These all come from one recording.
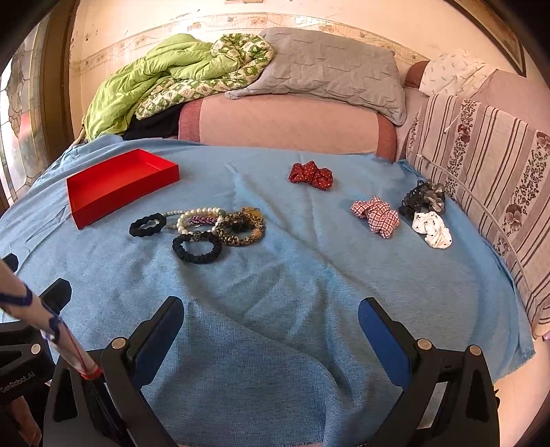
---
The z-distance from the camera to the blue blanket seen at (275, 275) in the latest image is 23cm.
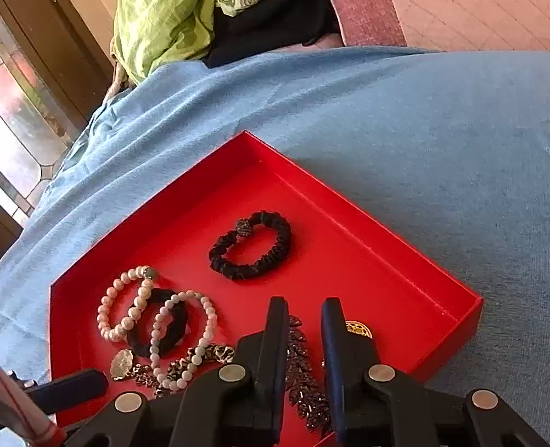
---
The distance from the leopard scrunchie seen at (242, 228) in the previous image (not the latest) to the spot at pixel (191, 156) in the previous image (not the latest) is 36cm.
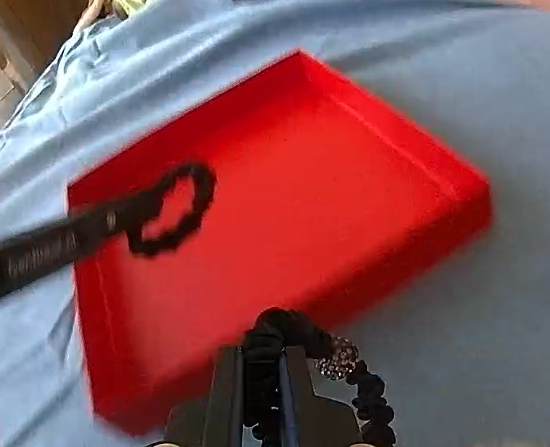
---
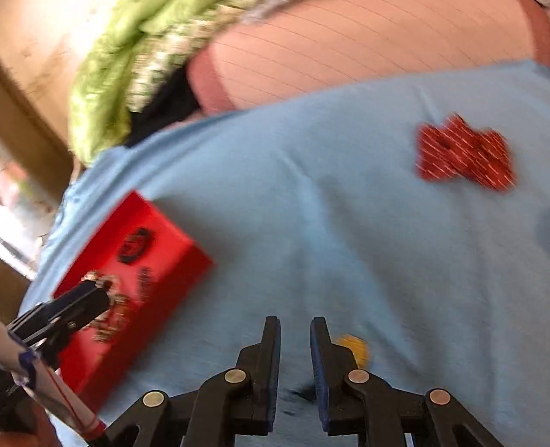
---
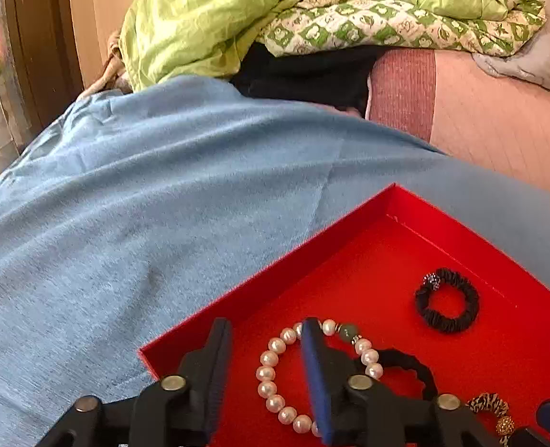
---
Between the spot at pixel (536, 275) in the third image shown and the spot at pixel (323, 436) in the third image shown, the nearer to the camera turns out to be the spot at pixel (323, 436) in the third image shown.
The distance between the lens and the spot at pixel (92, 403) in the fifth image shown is 6cm.
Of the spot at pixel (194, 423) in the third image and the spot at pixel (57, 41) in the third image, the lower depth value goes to the spot at pixel (194, 423) in the third image.
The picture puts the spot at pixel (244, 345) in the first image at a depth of 15cm.
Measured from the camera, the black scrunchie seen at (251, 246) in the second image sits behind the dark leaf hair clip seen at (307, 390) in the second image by 9cm.
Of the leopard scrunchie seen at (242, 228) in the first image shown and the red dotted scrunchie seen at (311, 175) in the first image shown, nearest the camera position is the leopard scrunchie.
